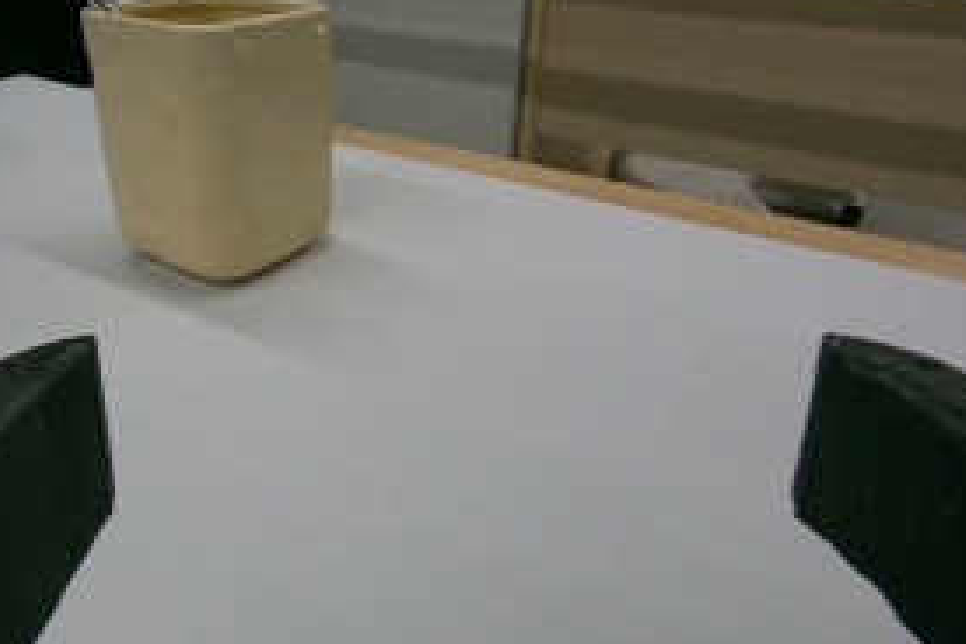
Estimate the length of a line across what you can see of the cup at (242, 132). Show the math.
Real span ≈ 9.7 cm
Opposite edges: (102, 141), (329, 128)
Span in the image = sqrt((329 - 102)^2 + (141 - 128)^2) = 227 px
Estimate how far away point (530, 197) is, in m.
0.426
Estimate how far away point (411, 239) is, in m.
0.379
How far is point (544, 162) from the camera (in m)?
1.619
